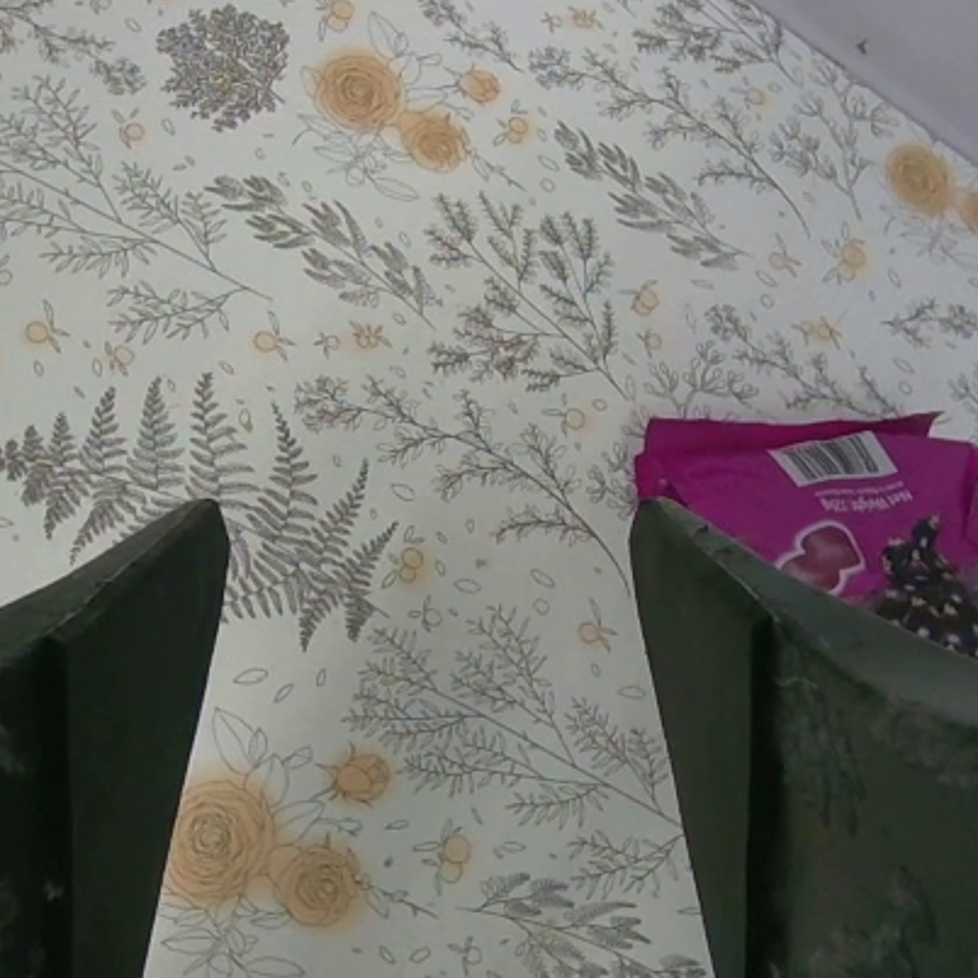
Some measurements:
The gap from the gripper tips to the magenta packet @ (838,516) is around 25.3 cm.
